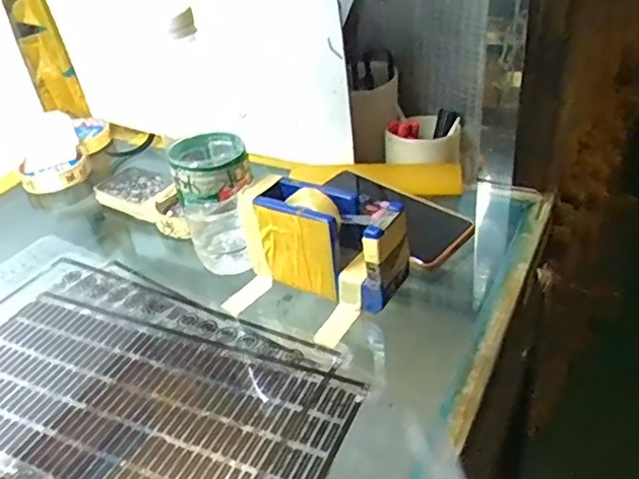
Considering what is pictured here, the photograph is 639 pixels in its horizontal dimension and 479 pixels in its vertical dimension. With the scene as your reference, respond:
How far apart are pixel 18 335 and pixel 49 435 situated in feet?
0.41

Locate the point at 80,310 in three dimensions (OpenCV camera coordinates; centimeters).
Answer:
(-20.9, 6.2, 52.5)

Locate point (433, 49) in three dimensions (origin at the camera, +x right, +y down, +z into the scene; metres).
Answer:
(0.129, -0.216, 0.673)

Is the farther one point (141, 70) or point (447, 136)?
point (141, 70)

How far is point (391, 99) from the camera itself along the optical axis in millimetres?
719

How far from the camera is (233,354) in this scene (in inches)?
17.99

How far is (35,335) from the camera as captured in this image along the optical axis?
0.50 meters

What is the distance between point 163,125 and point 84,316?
372 mm

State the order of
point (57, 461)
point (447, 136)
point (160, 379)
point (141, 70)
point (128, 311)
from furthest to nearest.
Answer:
point (141, 70) → point (447, 136) → point (128, 311) → point (160, 379) → point (57, 461)

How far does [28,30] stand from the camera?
0.80 m

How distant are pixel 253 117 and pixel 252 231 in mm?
257

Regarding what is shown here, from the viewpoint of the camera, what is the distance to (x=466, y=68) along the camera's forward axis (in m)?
0.65

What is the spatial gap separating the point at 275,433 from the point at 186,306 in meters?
0.17

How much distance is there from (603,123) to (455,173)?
0.20m

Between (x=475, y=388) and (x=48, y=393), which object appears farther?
(x=48, y=393)

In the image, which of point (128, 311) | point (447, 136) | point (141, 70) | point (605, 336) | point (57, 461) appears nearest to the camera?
point (57, 461)

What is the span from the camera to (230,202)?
0.50 meters

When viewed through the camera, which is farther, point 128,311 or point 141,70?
point 141,70

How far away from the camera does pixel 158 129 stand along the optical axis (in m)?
0.82

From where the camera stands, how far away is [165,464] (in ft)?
1.25

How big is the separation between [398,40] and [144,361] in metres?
0.47

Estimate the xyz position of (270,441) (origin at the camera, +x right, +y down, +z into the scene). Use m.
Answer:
(-0.032, 0.132, 0.388)

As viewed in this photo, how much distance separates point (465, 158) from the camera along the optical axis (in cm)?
72.2
